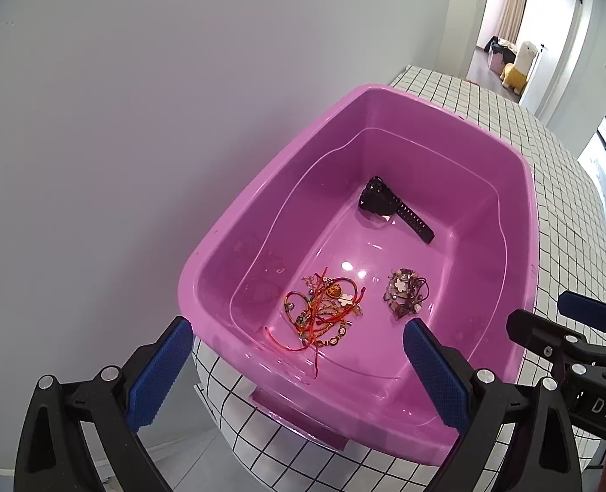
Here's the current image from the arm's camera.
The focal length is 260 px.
point x=428, y=262 distance from lens (inches): 14
point x=279, y=118 depth value (inches): 12
the black wristwatch z-depth (inches): 15
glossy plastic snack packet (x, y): glossy plastic snack packet not found
